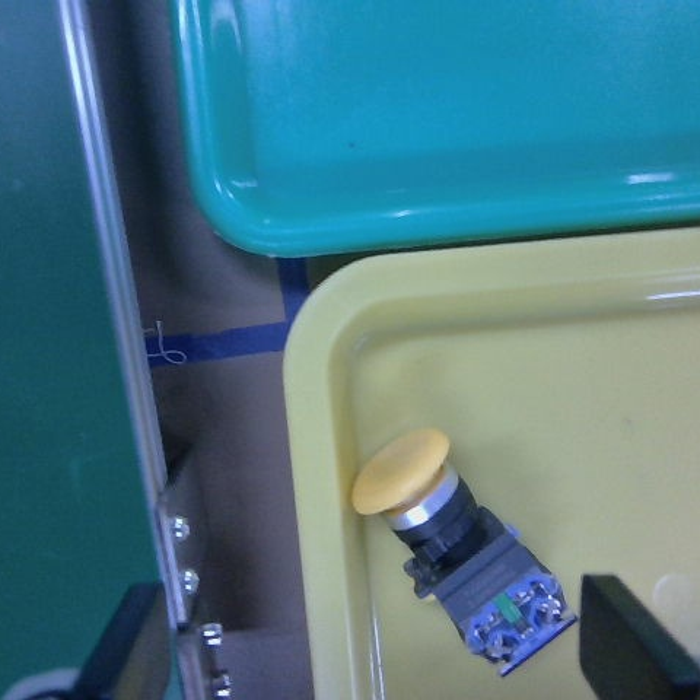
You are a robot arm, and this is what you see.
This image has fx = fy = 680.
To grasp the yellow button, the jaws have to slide right.
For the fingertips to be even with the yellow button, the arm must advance two inches.
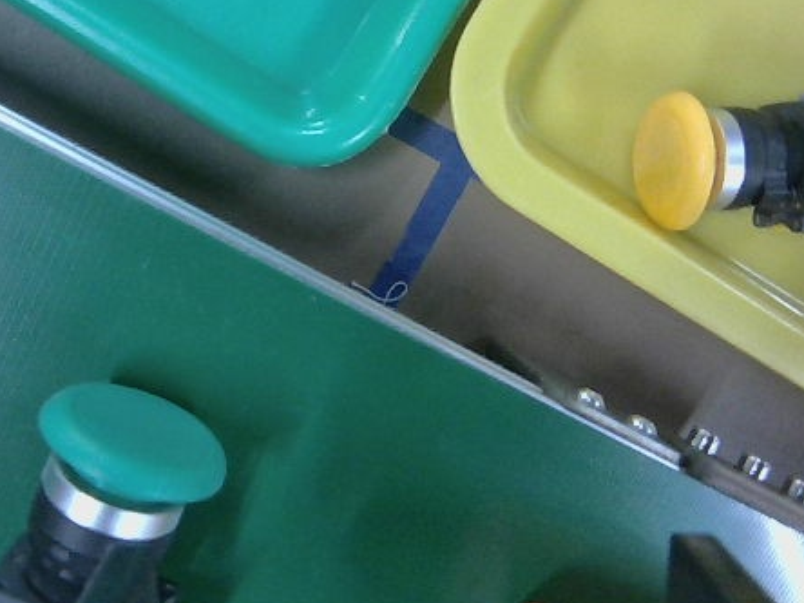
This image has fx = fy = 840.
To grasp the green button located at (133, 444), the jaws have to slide left.
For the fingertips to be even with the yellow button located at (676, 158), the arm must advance three inches.
